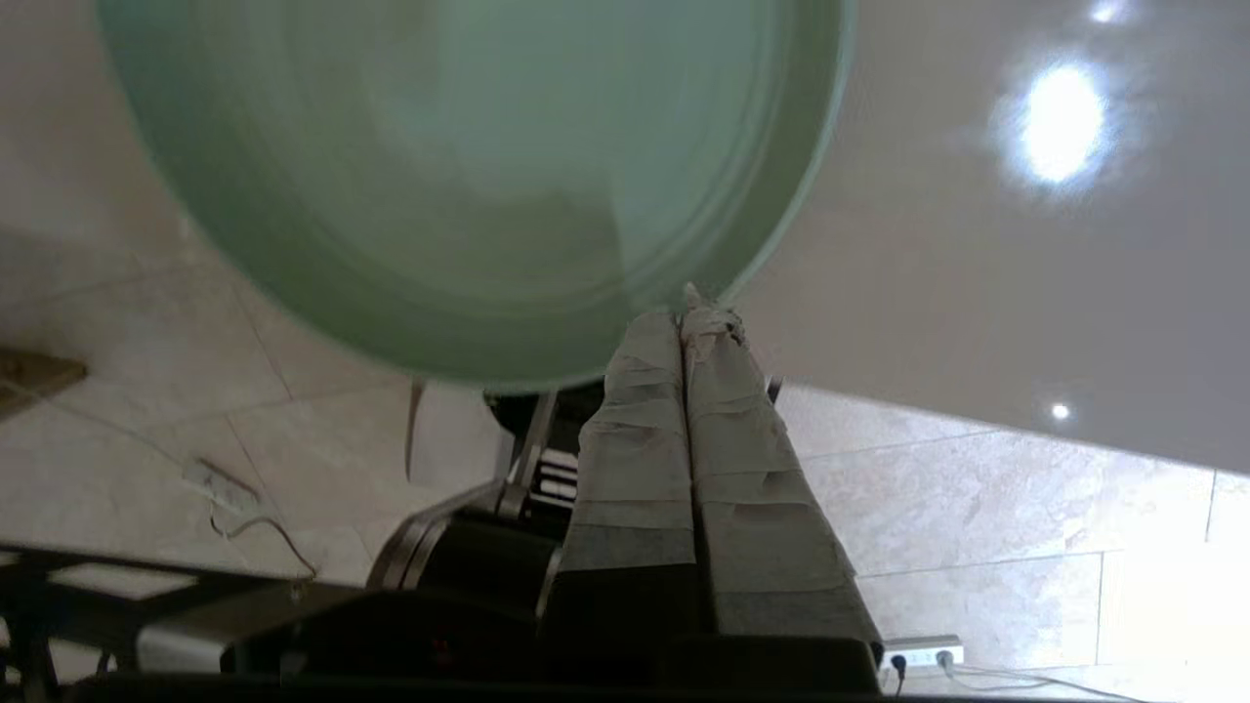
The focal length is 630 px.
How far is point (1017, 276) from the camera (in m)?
0.188
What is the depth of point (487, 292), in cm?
21.9
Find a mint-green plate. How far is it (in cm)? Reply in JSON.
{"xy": [471, 169], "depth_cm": 21.0}
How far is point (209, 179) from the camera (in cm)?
18.9
